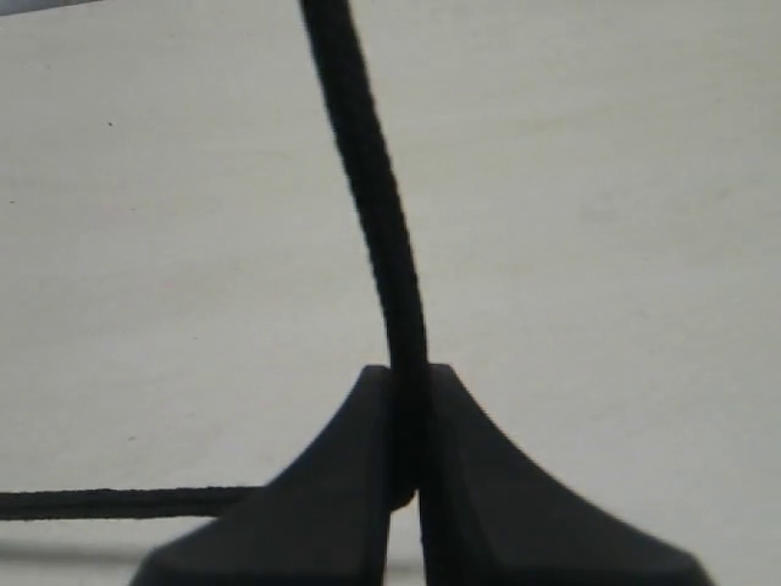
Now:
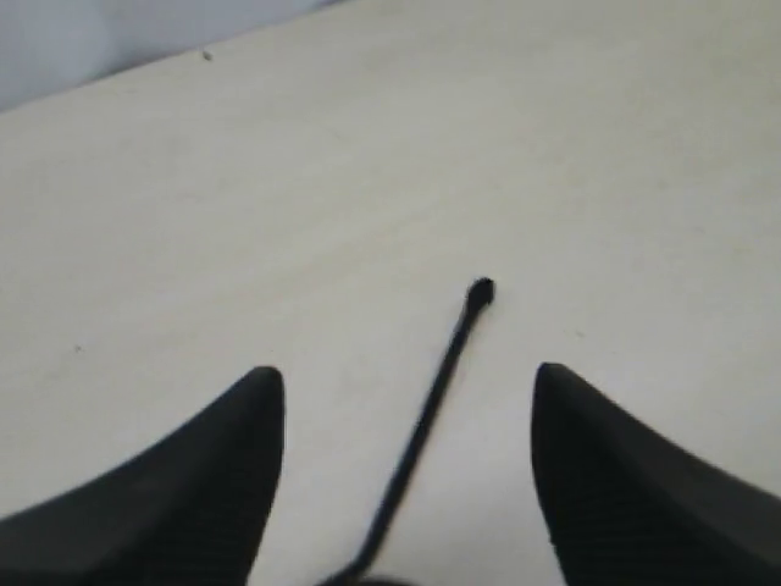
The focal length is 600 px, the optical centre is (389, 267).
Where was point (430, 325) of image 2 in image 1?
[638, 182]
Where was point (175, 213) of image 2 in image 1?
[420, 62]
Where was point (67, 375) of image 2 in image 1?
[313, 158]
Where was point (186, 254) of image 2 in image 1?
[423, 92]
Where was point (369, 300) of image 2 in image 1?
[581, 153]
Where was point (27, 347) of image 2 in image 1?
[286, 133]
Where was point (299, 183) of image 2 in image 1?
[534, 56]
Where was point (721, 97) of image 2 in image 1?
out of view
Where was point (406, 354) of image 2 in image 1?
[610, 200]
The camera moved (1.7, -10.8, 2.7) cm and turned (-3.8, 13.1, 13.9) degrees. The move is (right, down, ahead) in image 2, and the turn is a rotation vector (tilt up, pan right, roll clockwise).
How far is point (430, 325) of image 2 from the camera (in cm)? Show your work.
Match in image 1: (638, 182)
Lens distortion: small
Corrected for the turn = (638, 182) rotated by (3.8, -13.1, -13.9) degrees = (462, 109)
Disparity in y = 109 - 325 = -216 px
Pixels from centre = 109 - 267 = -158 px
Depth = (focal length × move down - pixels from centre × move ahead) / disparity = (600 × (-10.8) - (-158) × 2.7) / (-216) = (-6480 - (-426.6)) / (-216) = -6053.4 / (-216) = 28.0 cm
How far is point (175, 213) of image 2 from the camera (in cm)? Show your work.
Match in image 1: (420, 62)
Lens distortion: small
Corrected for the turn = (420, 62) rotated by (3.8, -13.1, -13.9) degrees = (224, 27)
Disparity in y = 27 - 213 = -186 px
Pixels from centre = 27 - 267 = -240 px
Depth = (focal length × move down - pixels from centre × move ahead) / disparity = (600 × (-10.8) - (-240) × 2.7) / (-186) = (-6480 - (-648)) / (-186) = -5832 / (-186) = 31.4 cm
